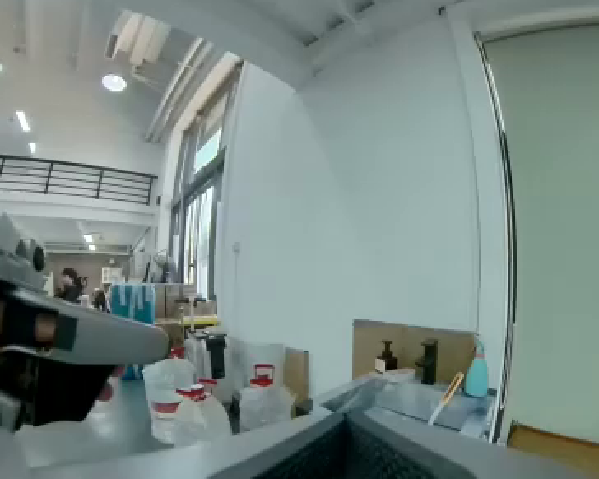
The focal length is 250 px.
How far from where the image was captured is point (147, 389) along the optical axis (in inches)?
45.02

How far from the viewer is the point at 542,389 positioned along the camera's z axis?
56.4cm

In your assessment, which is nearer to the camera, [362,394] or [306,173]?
[362,394]

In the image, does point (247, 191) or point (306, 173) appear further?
point (247, 191)

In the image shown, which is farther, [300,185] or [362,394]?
[300,185]

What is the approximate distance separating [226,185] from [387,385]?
2419mm

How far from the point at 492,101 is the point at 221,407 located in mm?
1806

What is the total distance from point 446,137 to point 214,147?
3.744m

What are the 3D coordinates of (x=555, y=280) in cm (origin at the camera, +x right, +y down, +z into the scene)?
(96.1, 10.5, 63.4)

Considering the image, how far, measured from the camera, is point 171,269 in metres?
4.524

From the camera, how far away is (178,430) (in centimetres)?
84.4

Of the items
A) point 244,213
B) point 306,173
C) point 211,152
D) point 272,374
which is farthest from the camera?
point 211,152

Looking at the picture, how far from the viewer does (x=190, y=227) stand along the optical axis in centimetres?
436.7

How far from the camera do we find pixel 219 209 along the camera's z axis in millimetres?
2696

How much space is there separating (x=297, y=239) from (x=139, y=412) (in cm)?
172.0

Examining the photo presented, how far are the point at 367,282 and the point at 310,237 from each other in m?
0.499

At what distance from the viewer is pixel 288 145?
186.2 centimetres

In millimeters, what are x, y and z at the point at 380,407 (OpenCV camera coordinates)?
(303, 659, 798)

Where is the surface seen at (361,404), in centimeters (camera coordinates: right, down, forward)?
(20.9, 60.3, 76.4)

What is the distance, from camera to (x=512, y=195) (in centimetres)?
82.0

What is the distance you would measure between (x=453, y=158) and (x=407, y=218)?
0.324 m

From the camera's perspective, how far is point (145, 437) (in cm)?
116.2

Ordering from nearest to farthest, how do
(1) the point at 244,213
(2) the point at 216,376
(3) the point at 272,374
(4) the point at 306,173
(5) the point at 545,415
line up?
(5) the point at 545,415 < (3) the point at 272,374 < (2) the point at 216,376 < (4) the point at 306,173 < (1) the point at 244,213
